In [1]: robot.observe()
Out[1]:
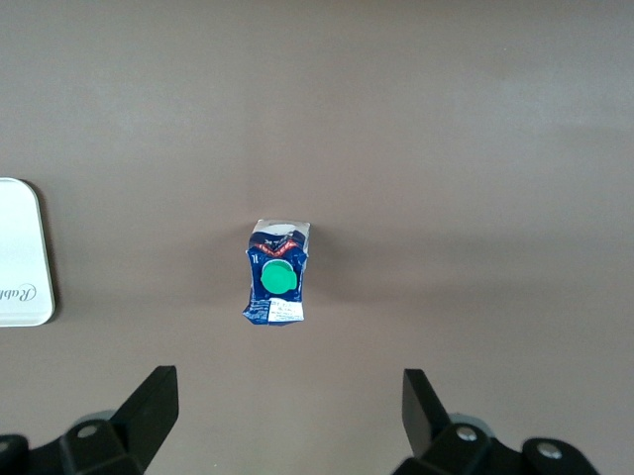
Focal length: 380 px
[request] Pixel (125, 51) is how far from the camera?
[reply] 505 millimeters
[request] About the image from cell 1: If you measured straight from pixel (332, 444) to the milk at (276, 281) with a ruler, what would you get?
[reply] 407 millimeters
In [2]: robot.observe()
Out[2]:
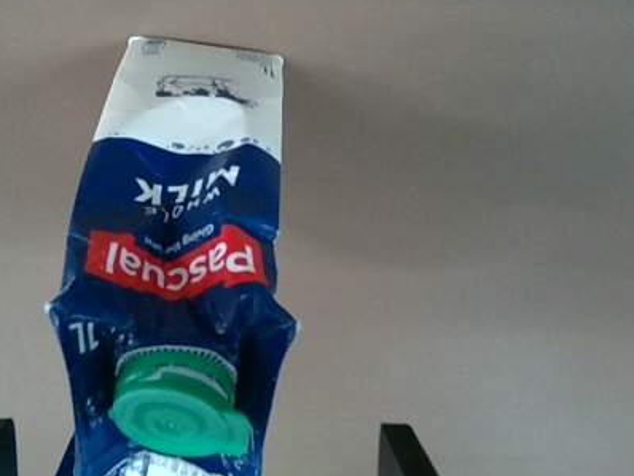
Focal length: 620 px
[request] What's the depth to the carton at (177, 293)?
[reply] 162 millimeters
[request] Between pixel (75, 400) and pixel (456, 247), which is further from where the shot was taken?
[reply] pixel (456, 247)
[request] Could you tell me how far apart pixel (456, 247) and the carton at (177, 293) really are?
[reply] 243 millimeters
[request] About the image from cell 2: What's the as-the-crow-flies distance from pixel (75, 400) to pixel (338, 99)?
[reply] 209 millimeters
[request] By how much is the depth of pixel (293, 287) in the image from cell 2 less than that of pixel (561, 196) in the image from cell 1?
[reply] 177 millimeters
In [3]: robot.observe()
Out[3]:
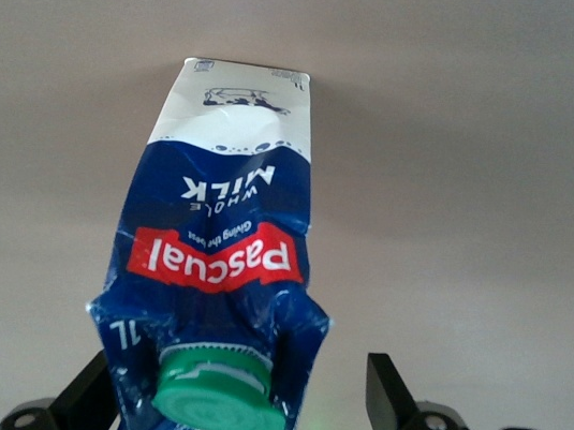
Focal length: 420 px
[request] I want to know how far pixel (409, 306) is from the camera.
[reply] 377 millimeters
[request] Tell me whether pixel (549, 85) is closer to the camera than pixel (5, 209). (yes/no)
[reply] yes
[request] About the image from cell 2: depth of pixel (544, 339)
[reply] 428 millimeters
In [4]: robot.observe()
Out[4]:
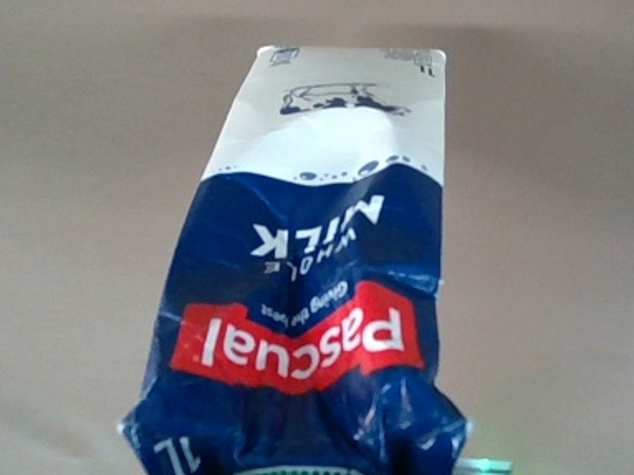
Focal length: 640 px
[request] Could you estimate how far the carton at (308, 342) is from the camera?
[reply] 127 millimeters
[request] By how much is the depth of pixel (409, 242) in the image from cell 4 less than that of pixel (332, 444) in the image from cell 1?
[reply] 501 millimeters
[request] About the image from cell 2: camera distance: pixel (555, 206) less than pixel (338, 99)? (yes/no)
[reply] no
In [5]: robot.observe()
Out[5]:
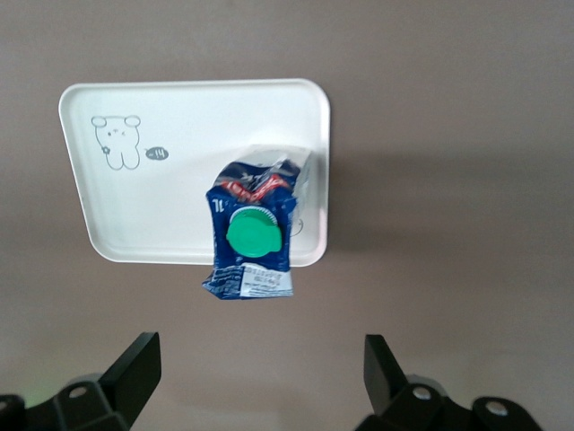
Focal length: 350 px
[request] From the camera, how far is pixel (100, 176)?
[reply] 431 millimeters
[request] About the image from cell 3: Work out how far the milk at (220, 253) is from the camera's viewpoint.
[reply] 125 millimeters
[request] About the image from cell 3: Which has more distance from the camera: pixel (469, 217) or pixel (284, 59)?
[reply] pixel (469, 217)
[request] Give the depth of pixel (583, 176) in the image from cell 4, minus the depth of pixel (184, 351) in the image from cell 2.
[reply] 257 millimeters
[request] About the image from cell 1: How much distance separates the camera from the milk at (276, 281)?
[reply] 374 millimeters
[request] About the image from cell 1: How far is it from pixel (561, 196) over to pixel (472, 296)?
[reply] 196 millimeters
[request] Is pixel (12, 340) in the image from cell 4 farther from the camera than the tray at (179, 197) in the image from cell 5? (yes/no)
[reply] yes
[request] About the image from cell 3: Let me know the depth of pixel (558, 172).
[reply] 290 millimeters
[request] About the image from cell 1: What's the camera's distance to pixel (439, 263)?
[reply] 577 millimeters
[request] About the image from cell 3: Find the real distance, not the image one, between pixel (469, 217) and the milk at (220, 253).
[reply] 246 millimeters
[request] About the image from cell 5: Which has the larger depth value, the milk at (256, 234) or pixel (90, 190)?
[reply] pixel (90, 190)
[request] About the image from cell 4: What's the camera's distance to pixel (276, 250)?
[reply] 144 millimeters
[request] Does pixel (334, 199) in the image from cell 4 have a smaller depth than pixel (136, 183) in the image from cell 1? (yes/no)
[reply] yes
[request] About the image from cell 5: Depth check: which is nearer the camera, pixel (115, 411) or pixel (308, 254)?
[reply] pixel (115, 411)
